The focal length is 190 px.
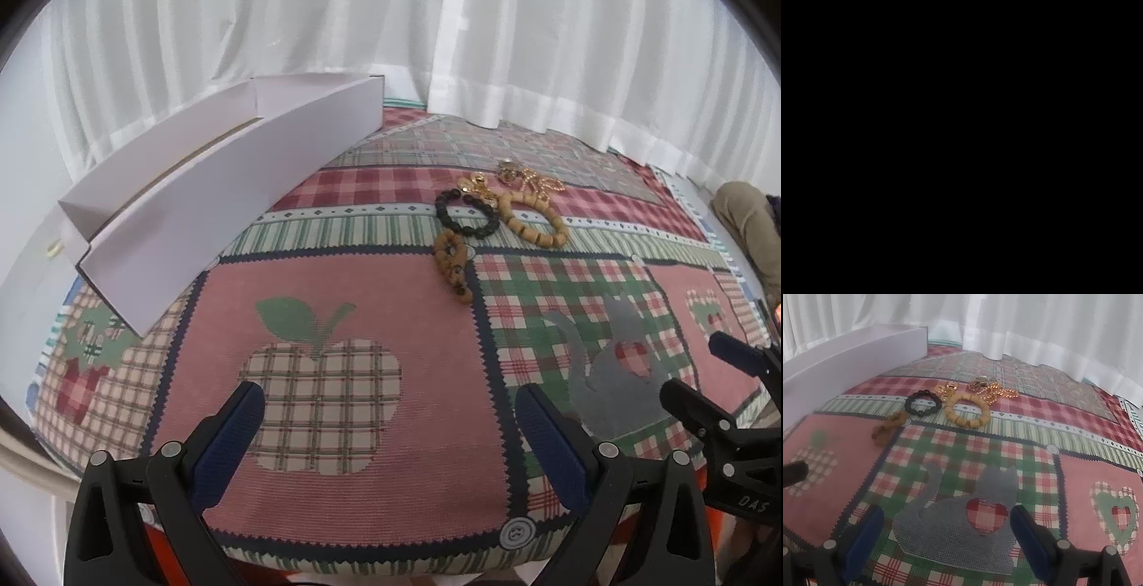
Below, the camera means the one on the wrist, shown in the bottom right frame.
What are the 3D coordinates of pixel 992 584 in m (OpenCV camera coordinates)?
(0.032, 0.136, 0.134)

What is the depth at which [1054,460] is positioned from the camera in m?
0.259

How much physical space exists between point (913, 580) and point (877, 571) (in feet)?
0.118

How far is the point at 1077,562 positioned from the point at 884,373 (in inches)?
20.11

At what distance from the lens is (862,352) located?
352 mm

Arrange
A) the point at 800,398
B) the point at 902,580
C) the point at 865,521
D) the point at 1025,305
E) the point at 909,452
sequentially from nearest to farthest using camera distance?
the point at 865,521 < the point at 902,580 < the point at 909,452 < the point at 800,398 < the point at 1025,305

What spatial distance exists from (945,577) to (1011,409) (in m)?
0.299

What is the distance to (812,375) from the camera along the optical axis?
27.5 centimetres

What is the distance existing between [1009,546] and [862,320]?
0.883 meters

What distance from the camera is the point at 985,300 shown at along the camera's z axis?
459 mm

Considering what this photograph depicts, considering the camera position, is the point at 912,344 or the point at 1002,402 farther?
the point at 912,344

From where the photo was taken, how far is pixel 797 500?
16.2 cm

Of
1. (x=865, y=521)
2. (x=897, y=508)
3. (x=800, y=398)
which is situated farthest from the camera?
(x=800, y=398)

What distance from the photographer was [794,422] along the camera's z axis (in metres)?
0.281

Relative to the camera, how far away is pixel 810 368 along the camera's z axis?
0.864ft

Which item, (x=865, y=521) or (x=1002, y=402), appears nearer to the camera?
(x=865, y=521)

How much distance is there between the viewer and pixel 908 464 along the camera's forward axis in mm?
233

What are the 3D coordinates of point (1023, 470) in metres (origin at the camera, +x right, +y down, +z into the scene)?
(0.084, 0.041, 0.241)

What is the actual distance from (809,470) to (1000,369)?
50.2 cm

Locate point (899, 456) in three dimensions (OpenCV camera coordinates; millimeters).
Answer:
(-87, 21, 242)

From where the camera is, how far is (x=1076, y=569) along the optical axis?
0.051 metres

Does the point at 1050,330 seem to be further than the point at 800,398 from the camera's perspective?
Yes

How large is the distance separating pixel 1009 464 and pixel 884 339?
0.405 metres
